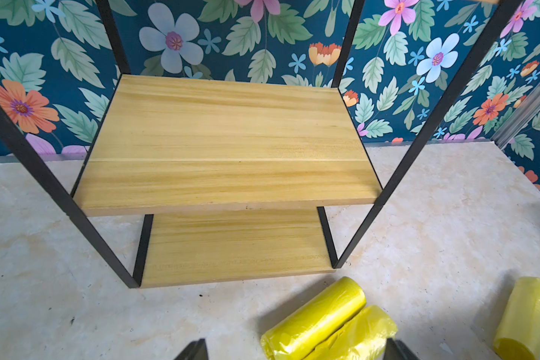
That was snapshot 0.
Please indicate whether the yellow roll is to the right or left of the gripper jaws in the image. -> Right.
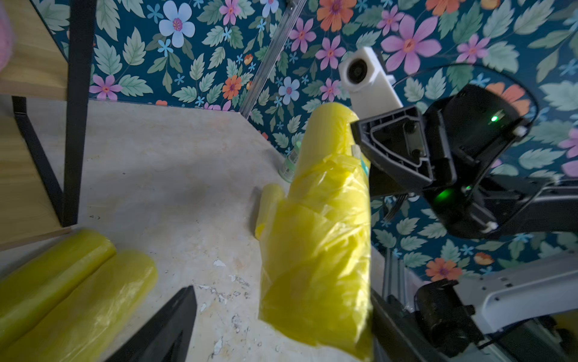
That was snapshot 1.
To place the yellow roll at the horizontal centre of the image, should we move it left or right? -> Right.
